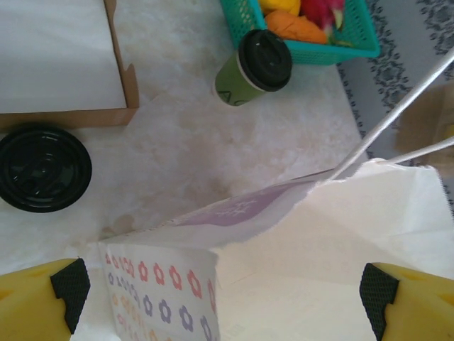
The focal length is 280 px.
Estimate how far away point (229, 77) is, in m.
0.408
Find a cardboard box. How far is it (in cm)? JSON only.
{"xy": [64, 57], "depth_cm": 33.8}
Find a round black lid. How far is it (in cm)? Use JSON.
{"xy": [42, 167], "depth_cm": 29.6}
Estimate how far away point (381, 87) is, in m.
0.689
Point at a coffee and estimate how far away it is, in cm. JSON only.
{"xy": [252, 67], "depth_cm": 36.5}
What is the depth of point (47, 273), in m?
0.079
